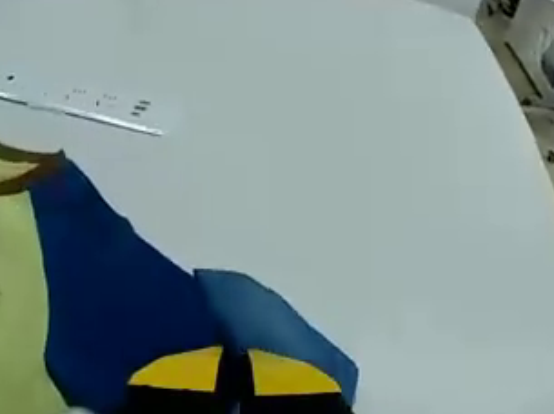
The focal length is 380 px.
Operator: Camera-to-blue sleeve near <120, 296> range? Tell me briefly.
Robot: Around 23.1 cm.
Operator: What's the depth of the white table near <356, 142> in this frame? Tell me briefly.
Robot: About 37.4 cm from the camera.
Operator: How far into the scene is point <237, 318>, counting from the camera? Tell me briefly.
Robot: Depth: 12.1 cm.
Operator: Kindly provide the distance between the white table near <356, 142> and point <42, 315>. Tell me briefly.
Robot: Straight line: 31.5 cm.
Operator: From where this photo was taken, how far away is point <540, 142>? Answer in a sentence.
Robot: That's 179.8 cm.
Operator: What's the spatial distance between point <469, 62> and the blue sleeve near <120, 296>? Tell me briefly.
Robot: About 61.0 cm apart.
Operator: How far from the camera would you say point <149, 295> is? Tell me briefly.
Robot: Approximately 23.7 cm.
